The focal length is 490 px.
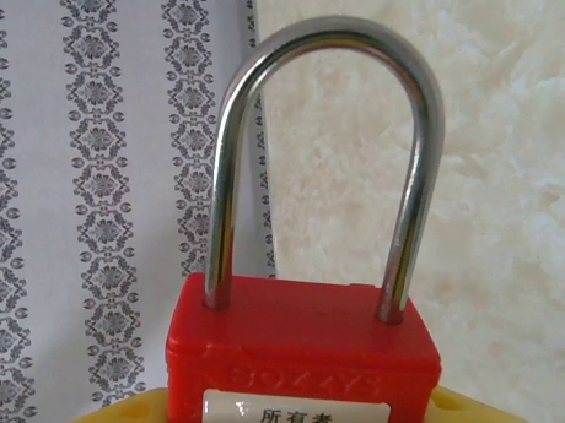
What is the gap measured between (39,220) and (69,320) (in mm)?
130

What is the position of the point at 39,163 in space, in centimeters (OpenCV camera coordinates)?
(-29.7, -5.9, 57.4)

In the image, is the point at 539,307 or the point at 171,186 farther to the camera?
the point at 171,186

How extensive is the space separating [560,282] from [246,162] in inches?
18.81

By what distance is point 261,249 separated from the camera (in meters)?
0.721

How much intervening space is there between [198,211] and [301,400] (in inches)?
24.54

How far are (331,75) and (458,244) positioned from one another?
9.15 inches

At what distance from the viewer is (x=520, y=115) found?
34.4 centimetres

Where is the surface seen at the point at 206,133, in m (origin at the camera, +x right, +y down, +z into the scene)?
(-0.109, -0.112, 0.693)

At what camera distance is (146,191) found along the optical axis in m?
0.642

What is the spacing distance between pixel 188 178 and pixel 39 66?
0.232 m

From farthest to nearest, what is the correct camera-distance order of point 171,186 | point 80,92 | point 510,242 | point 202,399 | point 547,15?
point 171,186 → point 80,92 → point 510,242 → point 547,15 → point 202,399

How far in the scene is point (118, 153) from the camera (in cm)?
62.5

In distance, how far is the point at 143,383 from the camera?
0.622 meters

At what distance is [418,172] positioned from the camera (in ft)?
0.236

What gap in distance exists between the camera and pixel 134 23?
0.648 metres

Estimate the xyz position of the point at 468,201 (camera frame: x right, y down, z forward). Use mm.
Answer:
(143, -7, 383)

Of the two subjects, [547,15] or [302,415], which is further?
[547,15]

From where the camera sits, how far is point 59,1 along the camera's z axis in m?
0.599

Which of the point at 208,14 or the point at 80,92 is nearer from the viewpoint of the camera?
the point at 80,92

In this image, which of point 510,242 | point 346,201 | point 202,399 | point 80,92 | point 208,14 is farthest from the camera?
point 208,14

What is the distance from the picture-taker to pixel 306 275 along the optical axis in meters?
0.582

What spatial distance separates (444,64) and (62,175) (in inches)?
17.79
